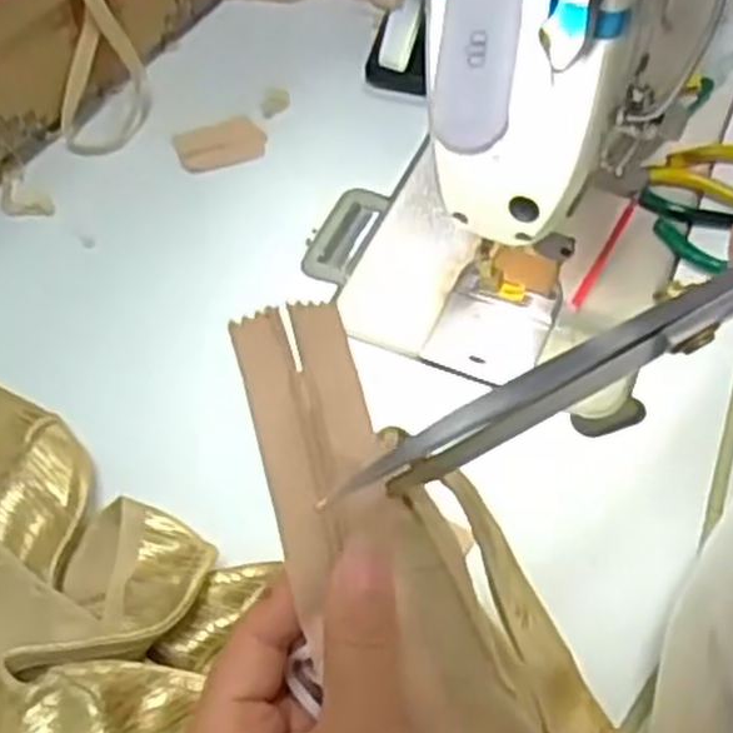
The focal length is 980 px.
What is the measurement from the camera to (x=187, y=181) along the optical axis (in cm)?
64.8

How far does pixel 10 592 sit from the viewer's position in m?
0.453

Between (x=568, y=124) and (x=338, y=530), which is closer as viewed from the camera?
(x=338, y=530)

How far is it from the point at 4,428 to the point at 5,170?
21.2cm

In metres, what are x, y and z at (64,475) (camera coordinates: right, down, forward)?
(-0.148, 0.055, 0.486)

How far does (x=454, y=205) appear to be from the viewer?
523mm

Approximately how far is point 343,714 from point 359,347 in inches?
13.46

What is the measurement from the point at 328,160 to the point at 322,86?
67 millimetres

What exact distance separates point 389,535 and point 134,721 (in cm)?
17.8

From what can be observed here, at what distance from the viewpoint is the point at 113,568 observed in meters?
0.465

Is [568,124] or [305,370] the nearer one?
[305,370]

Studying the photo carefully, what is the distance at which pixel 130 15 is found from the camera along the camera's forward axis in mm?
668

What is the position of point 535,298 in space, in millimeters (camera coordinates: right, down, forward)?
(101, -39, 588)

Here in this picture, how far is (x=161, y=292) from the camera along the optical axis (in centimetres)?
60.0

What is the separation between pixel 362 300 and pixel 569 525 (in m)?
0.187

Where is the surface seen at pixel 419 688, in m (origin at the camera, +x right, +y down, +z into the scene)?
(0.015, 0.091, 0.268)

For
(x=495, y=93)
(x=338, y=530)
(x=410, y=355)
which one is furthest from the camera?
(x=410, y=355)

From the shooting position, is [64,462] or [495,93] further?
[64,462]

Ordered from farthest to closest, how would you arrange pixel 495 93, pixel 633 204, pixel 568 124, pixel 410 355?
pixel 633 204, pixel 410 355, pixel 568 124, pixel 495 93

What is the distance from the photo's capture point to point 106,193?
0.634m

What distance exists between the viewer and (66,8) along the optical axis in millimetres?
634

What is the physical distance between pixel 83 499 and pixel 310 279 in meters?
0.199

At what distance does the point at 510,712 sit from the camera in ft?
1.040
